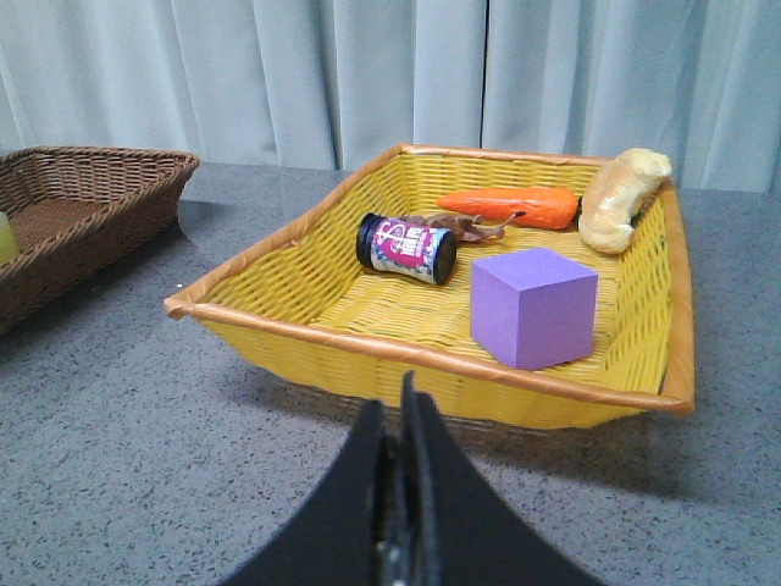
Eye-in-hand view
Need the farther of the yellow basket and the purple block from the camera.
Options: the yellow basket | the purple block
the purple block
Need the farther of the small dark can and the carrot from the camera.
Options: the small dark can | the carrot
the carrot
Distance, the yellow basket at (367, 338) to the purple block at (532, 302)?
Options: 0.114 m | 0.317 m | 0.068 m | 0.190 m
0.114 m
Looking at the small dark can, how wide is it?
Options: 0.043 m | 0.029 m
0.043 m
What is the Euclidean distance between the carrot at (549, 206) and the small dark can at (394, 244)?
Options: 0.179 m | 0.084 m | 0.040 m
0.179 m
